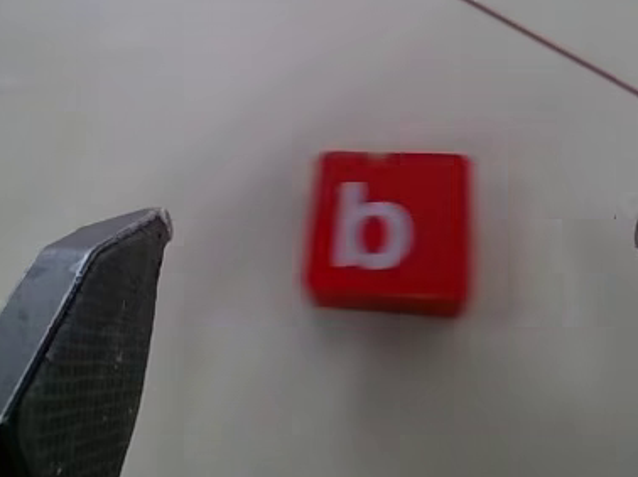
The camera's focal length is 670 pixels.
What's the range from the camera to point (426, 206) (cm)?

12.1 cm

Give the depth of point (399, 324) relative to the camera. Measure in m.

0.121 m

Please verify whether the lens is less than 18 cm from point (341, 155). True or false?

True

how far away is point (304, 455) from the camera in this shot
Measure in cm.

11.0 cm

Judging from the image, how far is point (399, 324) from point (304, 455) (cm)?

2.8 cm

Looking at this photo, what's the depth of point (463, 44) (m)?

0.151 m

